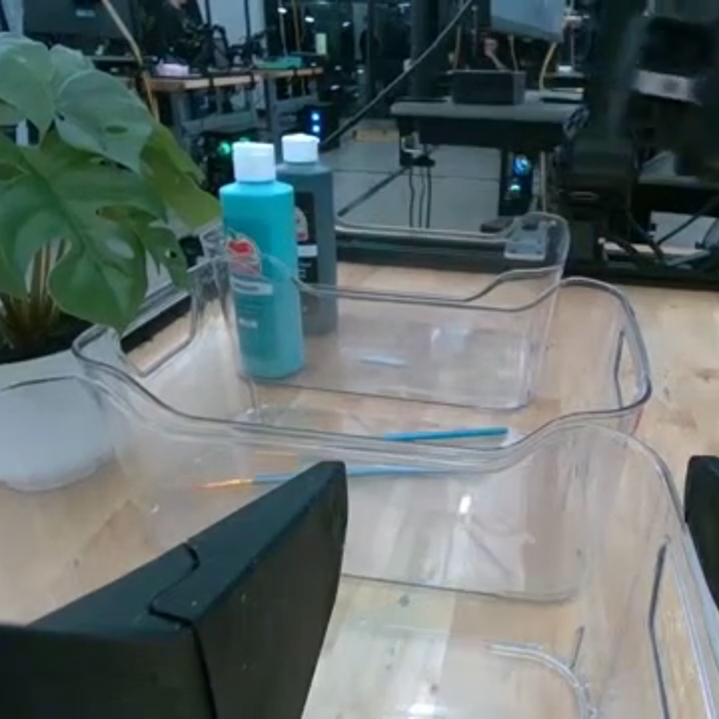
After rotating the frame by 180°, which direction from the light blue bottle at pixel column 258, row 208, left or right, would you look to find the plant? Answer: right
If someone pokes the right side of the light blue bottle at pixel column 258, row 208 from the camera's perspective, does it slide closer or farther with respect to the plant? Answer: closer
